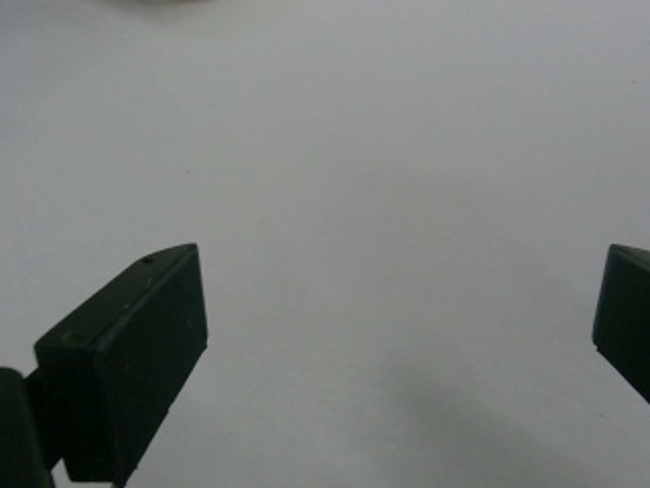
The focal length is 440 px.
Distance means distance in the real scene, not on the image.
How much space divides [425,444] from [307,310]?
0.06 m

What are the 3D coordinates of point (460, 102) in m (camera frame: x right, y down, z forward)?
(0.070, -0.073, 0.223)

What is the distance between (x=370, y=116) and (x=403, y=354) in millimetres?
125

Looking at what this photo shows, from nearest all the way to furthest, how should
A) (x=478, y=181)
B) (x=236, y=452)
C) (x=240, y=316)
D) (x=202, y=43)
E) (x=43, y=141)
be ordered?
(x=236, y=452)
(x=240, y=316)
(x=478, y=181)
(x=43, y=141)
(x=202, y=43)

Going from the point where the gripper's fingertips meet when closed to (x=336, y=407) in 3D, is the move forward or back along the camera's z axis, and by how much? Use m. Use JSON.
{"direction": "forward", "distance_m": 0.035}

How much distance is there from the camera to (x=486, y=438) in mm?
136

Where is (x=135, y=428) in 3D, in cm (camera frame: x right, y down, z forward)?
(-2.9, 2.9, 7.1)

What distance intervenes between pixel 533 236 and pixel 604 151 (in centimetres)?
6.3

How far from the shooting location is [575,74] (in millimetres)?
227

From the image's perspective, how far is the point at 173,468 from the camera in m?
0.14

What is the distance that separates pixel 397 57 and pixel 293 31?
0.229ft

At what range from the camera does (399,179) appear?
0.20 metres

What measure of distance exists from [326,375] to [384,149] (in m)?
0.11

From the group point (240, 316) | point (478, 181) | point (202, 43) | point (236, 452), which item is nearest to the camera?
point (236, 452)

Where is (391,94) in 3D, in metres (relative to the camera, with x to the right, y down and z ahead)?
(0.035, -0.079, 0.232)

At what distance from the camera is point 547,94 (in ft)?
0.72

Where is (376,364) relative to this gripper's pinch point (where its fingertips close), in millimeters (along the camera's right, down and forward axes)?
(1, 36, 41)

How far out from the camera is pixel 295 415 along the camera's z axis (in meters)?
0.15

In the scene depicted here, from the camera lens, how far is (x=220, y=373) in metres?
0.16

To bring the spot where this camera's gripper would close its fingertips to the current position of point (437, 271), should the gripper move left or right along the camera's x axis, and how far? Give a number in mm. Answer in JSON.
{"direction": "right", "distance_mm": 27}

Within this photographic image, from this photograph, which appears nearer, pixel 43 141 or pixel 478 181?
pixel 478 181

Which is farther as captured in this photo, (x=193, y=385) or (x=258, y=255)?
(x=258, y=255)

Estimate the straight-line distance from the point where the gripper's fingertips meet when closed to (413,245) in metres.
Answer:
0.07

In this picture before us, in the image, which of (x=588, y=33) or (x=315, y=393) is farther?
(x=588, y=33)

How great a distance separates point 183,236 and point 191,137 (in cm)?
6.2

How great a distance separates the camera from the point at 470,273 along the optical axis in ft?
0.55

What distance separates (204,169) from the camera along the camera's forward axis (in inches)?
8.42
